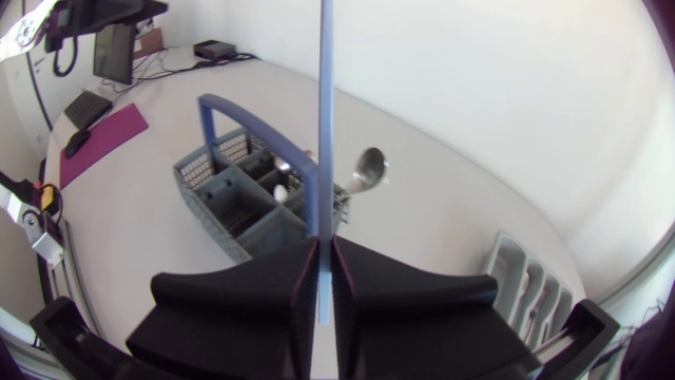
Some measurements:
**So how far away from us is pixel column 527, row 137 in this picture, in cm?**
46.8 centimeters

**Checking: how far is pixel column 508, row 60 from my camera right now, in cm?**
41.0 centimeters

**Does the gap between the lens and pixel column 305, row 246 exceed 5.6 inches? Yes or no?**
No

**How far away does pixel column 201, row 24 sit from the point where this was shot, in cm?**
105.4 centimeters

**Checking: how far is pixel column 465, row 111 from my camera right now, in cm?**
56.2 centimeters

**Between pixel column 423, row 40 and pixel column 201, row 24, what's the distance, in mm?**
1244 millimeters

